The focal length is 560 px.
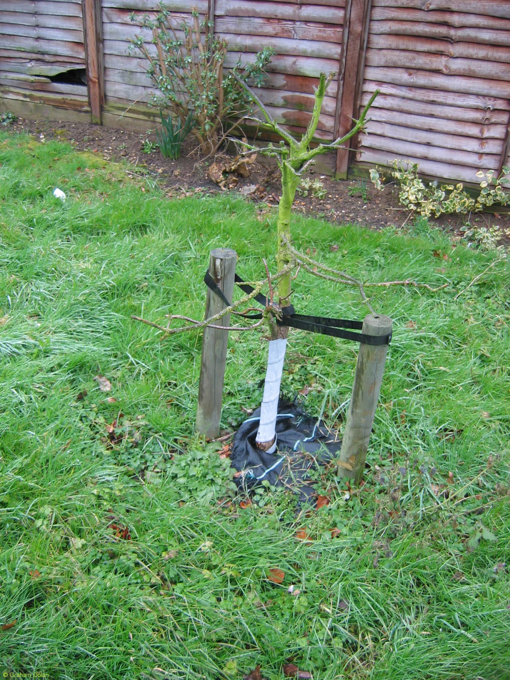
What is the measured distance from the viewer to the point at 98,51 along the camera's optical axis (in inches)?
291

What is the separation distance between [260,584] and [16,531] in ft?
3.43

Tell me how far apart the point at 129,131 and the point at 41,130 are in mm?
1301

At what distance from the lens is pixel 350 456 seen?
2.62 m

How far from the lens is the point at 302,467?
2.83 meters

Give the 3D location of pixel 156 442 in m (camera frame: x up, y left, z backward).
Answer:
(-0.53, 0.52, -2.91)

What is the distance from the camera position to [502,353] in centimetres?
367

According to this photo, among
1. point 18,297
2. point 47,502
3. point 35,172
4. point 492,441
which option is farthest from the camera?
point 35,172

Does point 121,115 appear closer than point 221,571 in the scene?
No

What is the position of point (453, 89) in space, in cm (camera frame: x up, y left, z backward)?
(246, -195, -549)

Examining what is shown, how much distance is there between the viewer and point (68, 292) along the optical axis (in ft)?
12.5

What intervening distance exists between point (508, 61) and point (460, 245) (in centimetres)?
184

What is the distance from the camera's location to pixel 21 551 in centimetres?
225

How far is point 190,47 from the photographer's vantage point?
6160 millimetres

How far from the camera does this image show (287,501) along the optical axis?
260cm

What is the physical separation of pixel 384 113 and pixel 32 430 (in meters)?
4.92

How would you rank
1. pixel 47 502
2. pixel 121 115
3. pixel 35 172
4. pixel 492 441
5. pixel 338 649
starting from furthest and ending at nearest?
pixel 121 115 → pixel 35 172 → pixel 492 441 → pixel 47 502 → pixel 338 649

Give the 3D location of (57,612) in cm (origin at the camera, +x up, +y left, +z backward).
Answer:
(-100, 72, -205)

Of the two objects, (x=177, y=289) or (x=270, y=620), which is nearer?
(x=270, y=620)

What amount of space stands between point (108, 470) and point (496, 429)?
6.80 ft

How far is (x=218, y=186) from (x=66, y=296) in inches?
110

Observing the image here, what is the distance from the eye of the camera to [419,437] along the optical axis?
3018mm

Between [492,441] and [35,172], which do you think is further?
[35,172]
